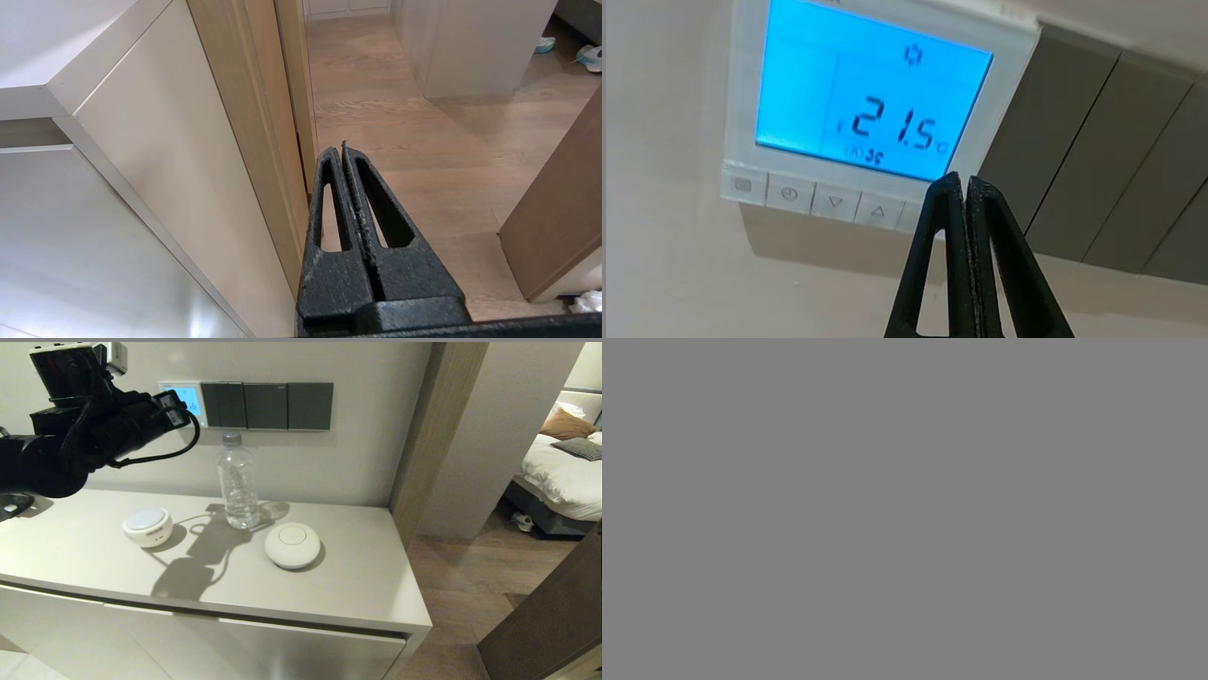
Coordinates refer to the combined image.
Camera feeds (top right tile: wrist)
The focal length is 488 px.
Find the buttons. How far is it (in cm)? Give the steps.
Pixel: (834, 202)
Edges: (813, 198), (856, 209)
Span in the image = √((856 − 813)² + (209 − 198)²) = 44 px
True span ≈ 1.6 cm
Distance = focal length × true span / span in the image = 488 × 1.6 / 44 = 17.7 cm
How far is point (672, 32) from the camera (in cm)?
15.2
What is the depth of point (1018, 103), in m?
0.160
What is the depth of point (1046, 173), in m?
0.177
